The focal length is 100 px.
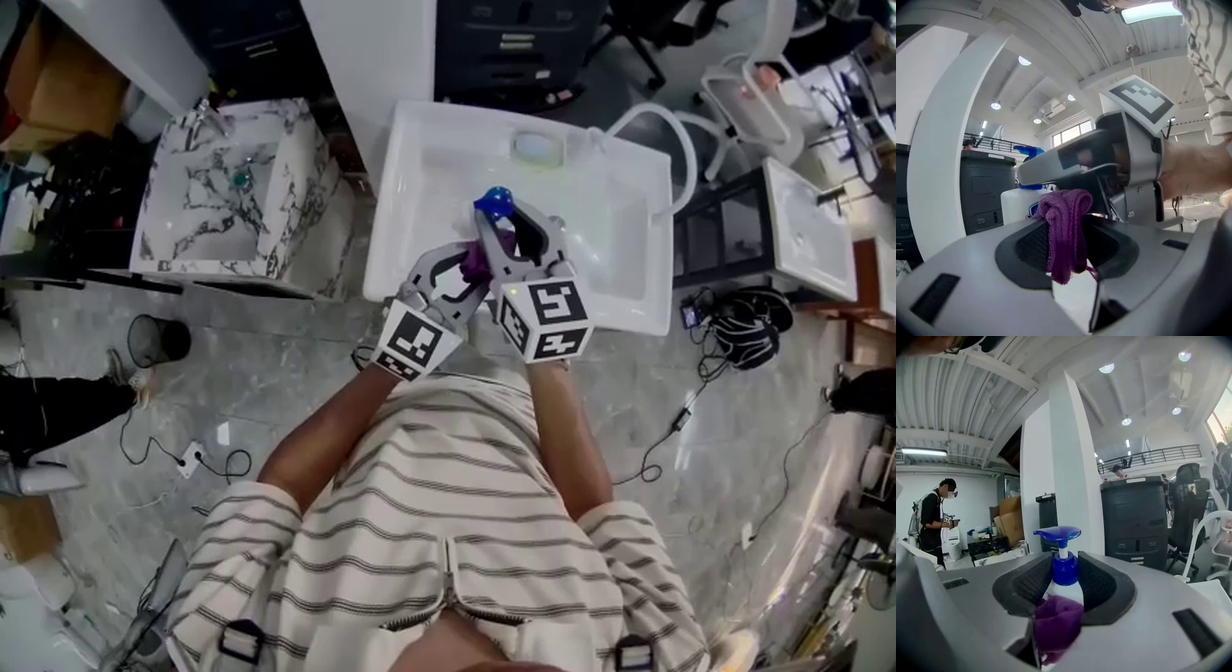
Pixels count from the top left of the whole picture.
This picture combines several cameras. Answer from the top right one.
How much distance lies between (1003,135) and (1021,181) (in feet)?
22.086

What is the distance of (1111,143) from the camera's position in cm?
10.0

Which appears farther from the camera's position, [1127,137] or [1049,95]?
[1049,95]

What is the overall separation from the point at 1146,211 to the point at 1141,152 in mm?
68

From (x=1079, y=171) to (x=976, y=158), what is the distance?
2.445ft

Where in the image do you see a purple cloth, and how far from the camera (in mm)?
(1064, 230), 61 mm

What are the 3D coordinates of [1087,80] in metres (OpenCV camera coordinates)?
(0.433, -1.603, 1.463)

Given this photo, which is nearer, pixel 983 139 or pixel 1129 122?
pixel 1129 122

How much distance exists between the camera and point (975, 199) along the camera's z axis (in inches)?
19.82

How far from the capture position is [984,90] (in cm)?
360.1

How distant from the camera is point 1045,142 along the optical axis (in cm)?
739.3

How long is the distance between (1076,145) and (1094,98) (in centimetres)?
261.8

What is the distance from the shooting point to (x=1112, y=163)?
0.102 metres

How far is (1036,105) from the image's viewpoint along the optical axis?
17.686 ft

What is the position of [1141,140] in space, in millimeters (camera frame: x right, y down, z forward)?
(73, -26, 79)

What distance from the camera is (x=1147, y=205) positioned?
89 millimetres

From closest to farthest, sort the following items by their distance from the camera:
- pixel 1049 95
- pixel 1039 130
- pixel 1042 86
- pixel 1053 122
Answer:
1. pixel 1042 86
2. pixel 1049 95
3. pixel 1053 122
4. pixel 1039 130

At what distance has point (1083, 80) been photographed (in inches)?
59.22
